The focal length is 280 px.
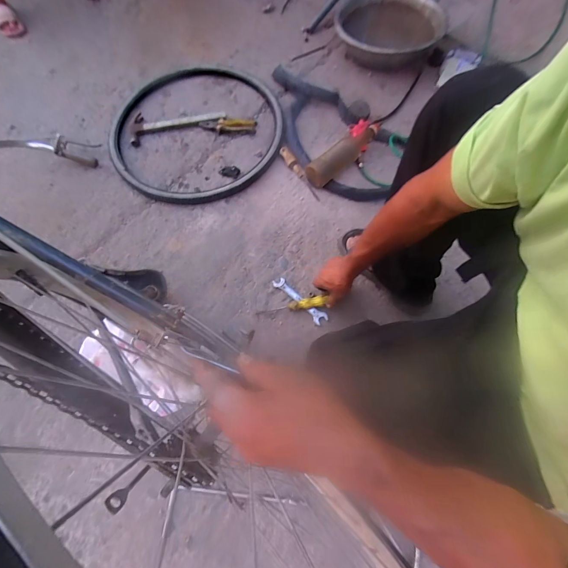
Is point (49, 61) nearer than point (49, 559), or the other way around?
point (49, 559)

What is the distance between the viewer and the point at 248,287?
0.770 metres

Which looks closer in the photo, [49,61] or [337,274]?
[337,274]

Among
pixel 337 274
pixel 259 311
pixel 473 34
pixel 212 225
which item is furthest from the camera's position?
pixel 473 34

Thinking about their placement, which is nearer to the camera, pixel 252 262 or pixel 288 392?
pixel 288 392

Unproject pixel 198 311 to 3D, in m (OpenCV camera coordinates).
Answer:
(-0.229, 0.070, 0.730)

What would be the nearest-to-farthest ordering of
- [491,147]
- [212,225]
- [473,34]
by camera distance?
[491,147], [212,225], [473,34]

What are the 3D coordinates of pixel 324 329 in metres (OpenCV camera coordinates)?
(0.104, 0.118, 0.735)

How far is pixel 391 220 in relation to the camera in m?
0.443

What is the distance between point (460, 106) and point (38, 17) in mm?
1730

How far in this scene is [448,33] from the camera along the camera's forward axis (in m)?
1.014

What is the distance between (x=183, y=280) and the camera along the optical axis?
2.527 feet

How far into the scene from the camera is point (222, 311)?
73.4cm

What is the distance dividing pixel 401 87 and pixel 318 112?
342mm

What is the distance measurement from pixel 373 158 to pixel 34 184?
3.659ft

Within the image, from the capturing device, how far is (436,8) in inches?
42.04

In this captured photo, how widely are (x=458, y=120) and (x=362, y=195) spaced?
427 millimetres

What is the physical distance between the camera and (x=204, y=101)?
101.1cm

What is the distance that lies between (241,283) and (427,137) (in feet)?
1.737

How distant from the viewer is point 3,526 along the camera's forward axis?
6.8 centimetres

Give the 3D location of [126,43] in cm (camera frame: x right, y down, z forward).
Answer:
(-68.2, -104.2, 116.3)

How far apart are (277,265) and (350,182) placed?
0.338 m

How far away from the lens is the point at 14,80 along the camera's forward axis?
1.055 m
